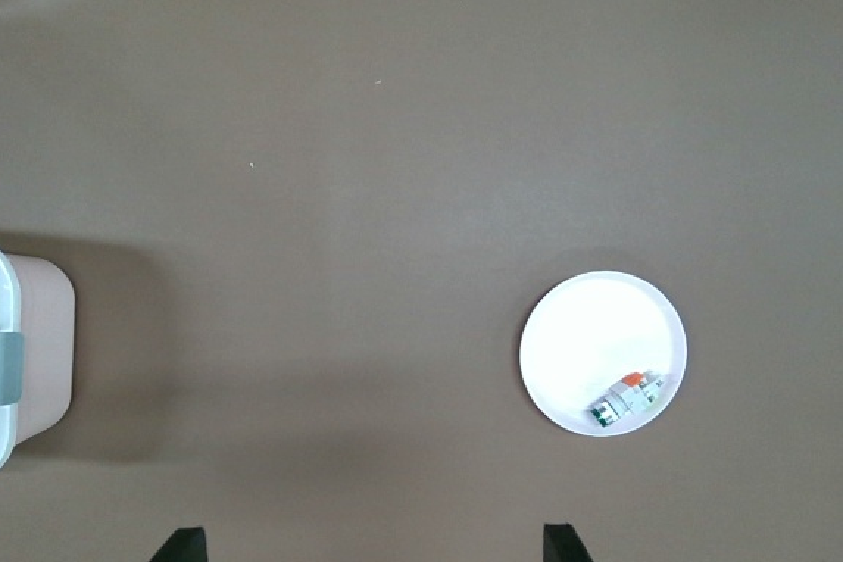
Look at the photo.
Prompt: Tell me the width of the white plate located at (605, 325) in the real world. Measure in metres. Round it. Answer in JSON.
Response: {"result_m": 0.19}

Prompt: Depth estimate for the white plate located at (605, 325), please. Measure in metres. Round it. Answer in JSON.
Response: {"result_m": 0.64}

